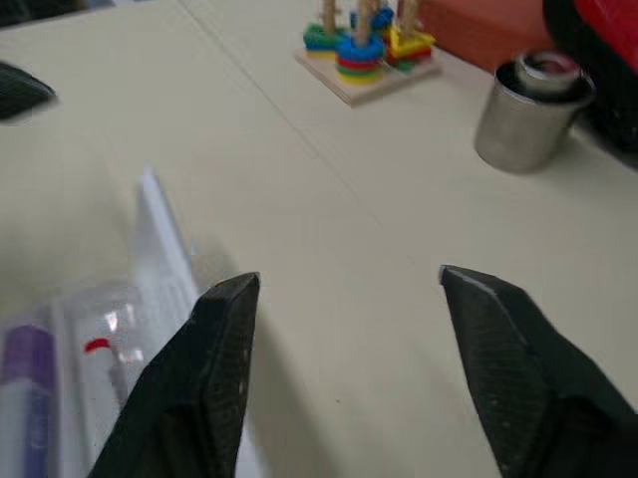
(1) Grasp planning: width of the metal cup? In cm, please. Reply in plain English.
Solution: The width of the metal cup is 7.1 cm.
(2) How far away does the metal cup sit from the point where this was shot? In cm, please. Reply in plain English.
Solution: From where the picture was taken, the metal cup is about 30.9 cm away.
